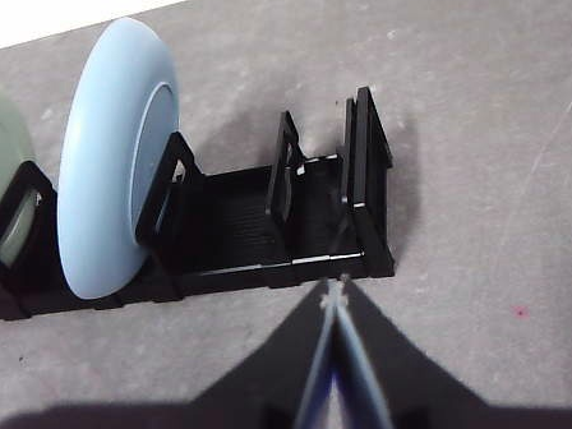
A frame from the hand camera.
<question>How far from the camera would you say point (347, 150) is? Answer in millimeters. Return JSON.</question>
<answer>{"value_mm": 386}</answer>
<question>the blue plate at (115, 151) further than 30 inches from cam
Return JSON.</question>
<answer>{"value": false}</answer>
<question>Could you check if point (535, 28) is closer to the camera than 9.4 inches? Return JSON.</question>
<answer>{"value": false}</answer>
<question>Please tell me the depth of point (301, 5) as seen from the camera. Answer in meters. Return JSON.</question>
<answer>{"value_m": 0.686}</answer>
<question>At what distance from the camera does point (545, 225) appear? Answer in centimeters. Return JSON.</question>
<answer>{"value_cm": 38.2}</answer>
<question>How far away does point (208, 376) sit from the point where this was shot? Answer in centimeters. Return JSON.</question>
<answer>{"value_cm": 40.5}</answer>
